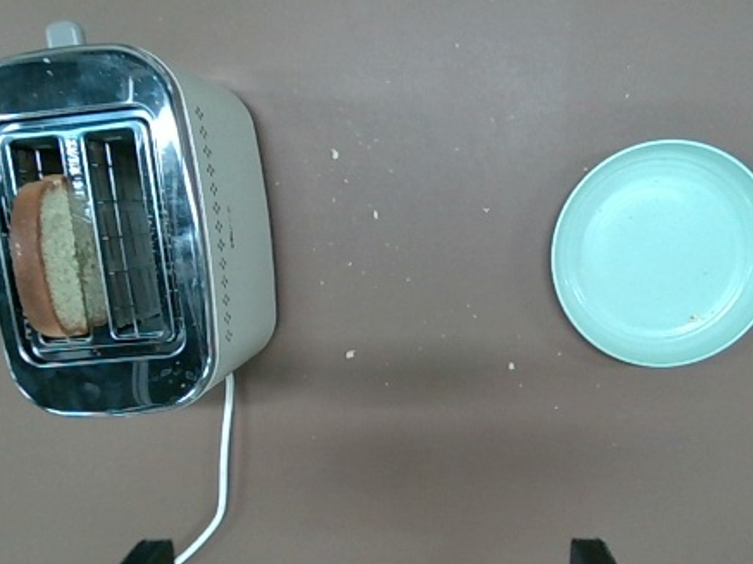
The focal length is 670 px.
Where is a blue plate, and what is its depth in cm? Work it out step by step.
Location: (665, 254)
Edges: (666, 140), (666, 366)
Size in the image = 366 - 140 = 226 px
True size ≈ 19.8 cm
Depth = focal length × true size / size in the image = 670 × 19.8 / 226 = 58.7 cm
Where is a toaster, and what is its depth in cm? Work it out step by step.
Location: (154, 145)
Edges: (94, 45), (155, 409)
Size in the image = √((155 - 94)² + (409 - 45)²) = 369 px
True size ≈ 24.2 cm
Depth = focal length × true size / size in the image = 670 × 24.2 / 369 = 43.9 cm
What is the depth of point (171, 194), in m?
0.434
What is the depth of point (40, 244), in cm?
40.3
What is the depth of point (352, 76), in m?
0.592
